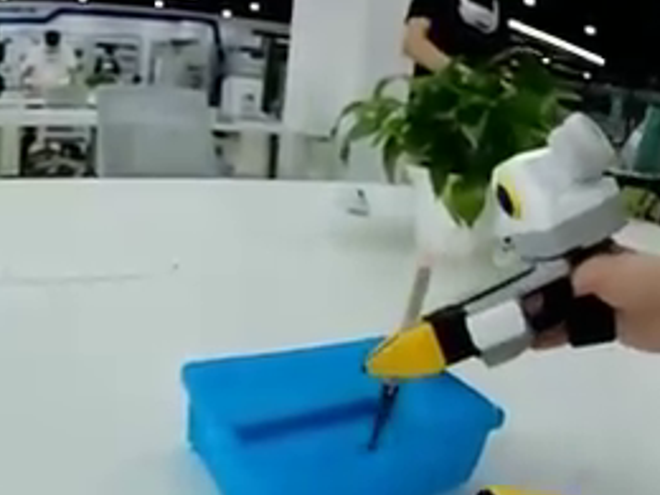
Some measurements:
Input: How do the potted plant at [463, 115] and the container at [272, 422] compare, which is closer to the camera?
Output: Weighing the potted plant at [463, 115] against the container at [272, 422] for camera distance, the nearer is the container.
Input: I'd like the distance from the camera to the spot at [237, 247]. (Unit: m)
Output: The spot at [237, 247] appears at a camera distance of 0.734 metres.
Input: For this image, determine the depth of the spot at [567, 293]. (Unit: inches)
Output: The spot at [567, 293] has a depth from the camera of 11.3 inches.
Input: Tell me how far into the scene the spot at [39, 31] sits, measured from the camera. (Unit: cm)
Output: The distance between the lens and the spot at [39, 31] is 432.0 centimetres.
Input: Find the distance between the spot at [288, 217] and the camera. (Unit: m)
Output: The estimated depth of the spot at [288, 217] from the camera is 0.936 metres.
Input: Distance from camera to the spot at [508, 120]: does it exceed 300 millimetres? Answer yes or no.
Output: Yes
